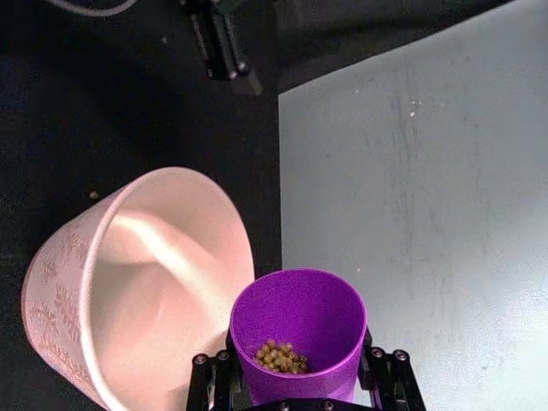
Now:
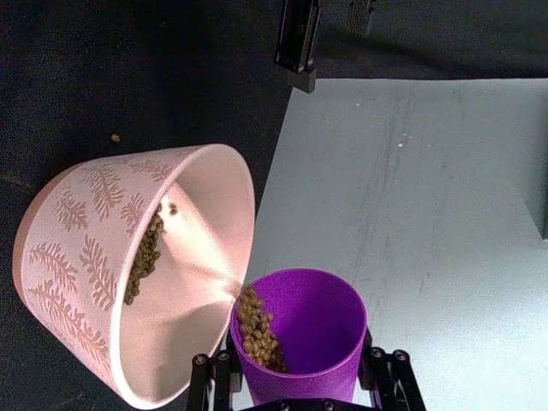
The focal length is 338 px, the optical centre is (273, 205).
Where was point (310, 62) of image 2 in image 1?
[242, 67]
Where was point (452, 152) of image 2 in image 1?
[469, 102]
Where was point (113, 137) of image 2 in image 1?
[91, 194]
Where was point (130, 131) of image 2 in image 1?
[107, 185]
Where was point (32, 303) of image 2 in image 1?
[47, 359]
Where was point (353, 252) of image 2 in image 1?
[399, 235]
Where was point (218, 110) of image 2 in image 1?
[198, 142]
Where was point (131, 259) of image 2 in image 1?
[86, 290]
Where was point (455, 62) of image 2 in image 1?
[438, 12]
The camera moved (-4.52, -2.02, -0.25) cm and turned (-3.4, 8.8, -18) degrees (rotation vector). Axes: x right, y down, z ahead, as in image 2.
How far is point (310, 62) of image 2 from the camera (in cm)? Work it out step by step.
Same point in image 1: (242, 67)
Lens distortion: small
Corrected for the turn = (242, 67) rotated by (3.4, -8.8, 18) degrees = (238, 29)
Disparity in x = 238 − 310 = -72 px
Pixels from centre = 238 − 273 = -35 px
Depth = (focal length × move right − pixels from centre × move ahead) / disparity = (338 × (-4.52) − (-35) × (-0.25)) / (-72) = (-1527.76 − 8.75) / (-72) = -1536.51 / (-72) = 21.3 cm
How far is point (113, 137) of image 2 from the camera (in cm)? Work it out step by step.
Same point in image 1: (91, 194)
Lens distortion: small
Corrected for the turn = (91, 194) rotated by (3.4, -8.8, 18) degrees = (34, 101)
Disparity in x = 34 − 113 = -79 px
Pixels from centre = 34 − 273 = -239 px
Depth = (focal length × move right − pixels from centre × move ahead) / disparity = (338 × (-4.52) − (-239) × (-0.25)) / (-79) = (-1527.76 − 59.75) / (-79) = -1587.51 / (-79) = 20.1 cm
